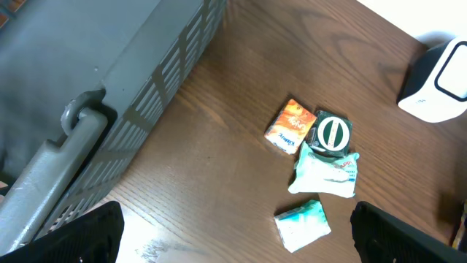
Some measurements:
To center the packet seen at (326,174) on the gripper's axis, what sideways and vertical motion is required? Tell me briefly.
Go 0.141 meters to the right and 0.147 meters down.
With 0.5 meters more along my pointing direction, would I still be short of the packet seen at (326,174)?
nope
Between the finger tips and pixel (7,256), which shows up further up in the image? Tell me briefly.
The finger tips are further up in the image.
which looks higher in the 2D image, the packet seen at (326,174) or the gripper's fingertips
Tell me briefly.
The packet seen at (326,174) is higher in the 2D image.
